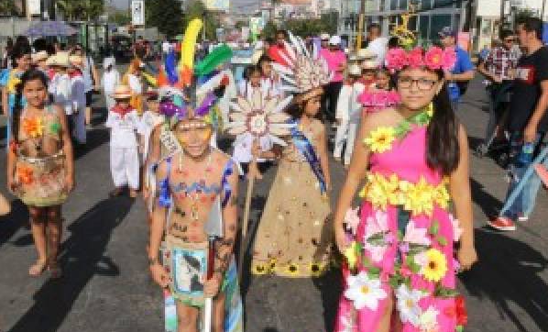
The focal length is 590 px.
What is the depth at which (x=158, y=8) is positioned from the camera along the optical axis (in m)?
77.9

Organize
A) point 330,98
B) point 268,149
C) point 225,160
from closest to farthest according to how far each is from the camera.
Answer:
point 225,160 < point 268,149 < point 330,98

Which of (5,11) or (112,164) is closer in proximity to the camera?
(112,164)

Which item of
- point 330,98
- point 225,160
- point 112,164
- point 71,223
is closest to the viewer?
point 225,160

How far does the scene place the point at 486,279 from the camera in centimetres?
556

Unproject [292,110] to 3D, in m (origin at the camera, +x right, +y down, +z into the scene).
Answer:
(0.14, -0.46, 5.07)

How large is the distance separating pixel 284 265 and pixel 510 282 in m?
1.95

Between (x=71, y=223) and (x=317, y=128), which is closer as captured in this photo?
(x=317, y=128)

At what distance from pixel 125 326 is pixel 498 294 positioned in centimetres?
311

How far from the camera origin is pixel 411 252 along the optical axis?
10.7ft

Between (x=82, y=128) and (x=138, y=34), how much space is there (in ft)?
132

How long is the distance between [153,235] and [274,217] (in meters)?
2.29

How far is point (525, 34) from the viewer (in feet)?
22.3

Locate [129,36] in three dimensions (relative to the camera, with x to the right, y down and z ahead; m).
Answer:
(-12.61, -11.34, 50.19)

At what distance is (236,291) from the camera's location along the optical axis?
345 centimetres

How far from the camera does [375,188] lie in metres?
3.30

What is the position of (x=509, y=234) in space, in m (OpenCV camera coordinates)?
(2.48, 0.75, 6.86)

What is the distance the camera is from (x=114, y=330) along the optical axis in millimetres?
4114

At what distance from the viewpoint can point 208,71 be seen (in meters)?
3.56

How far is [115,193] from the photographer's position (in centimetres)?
792

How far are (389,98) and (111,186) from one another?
5.32m

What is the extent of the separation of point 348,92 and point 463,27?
4168 cm

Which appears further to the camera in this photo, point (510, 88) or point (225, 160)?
point (510, 88)
